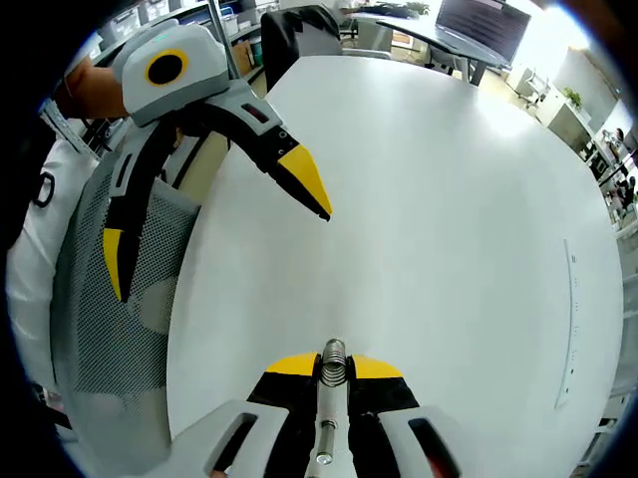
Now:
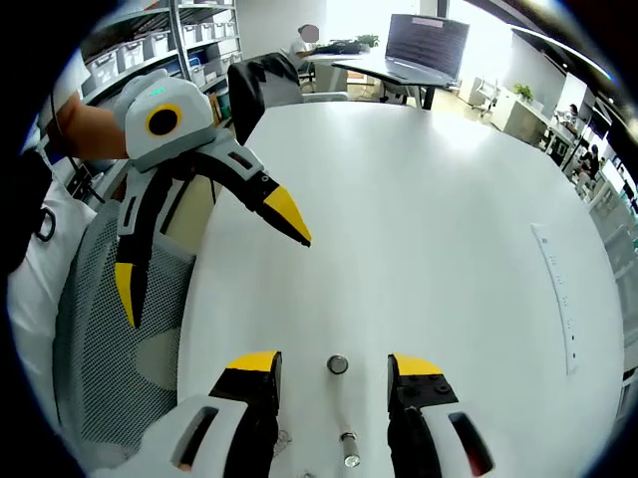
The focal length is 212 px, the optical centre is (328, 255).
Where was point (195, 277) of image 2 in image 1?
[197, 234]
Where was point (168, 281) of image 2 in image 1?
[172, 236]
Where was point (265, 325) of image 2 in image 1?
[265, 295]
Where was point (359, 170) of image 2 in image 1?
[394, 136]
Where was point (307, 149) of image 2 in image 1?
[338, 105]
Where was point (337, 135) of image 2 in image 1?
[374, 94]
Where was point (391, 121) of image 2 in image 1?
[434, 90]
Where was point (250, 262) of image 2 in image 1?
[258, 223]
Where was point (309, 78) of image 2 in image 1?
[351, 34]
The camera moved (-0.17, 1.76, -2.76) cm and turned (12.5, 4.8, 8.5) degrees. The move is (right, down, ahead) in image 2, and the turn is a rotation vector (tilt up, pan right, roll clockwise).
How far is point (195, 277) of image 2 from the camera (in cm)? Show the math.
Same point in image 1: (197, 234)
Lens distortion: too large to triangulate
Depth ≈ 23.4 cm
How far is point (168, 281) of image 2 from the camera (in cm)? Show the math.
Same point in image 1: (172, 236)
Lens distortion: too large to triangulate
Depth ≈ 22.8 cm
